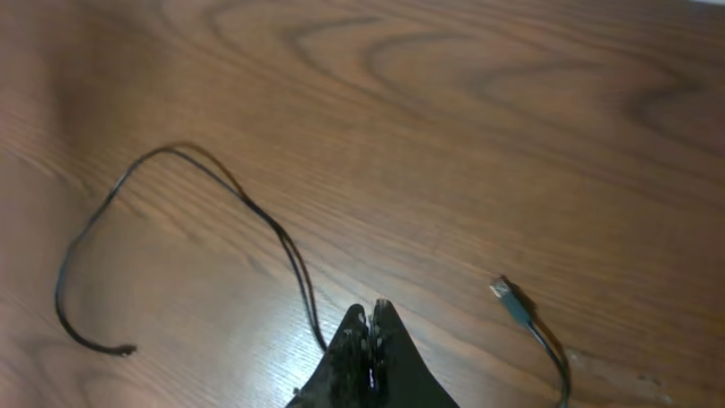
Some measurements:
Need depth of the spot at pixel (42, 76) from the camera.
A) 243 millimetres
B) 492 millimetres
B
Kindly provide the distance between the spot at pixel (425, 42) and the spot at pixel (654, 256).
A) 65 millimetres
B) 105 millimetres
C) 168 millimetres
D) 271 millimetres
D
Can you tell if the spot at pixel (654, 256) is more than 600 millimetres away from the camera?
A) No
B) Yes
A
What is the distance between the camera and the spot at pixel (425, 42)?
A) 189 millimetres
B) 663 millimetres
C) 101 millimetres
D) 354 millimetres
D
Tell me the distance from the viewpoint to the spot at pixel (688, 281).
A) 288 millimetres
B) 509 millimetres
A
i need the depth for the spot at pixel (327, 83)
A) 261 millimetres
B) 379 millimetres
B
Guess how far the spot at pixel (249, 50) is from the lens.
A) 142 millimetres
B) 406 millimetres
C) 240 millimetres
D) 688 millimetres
B
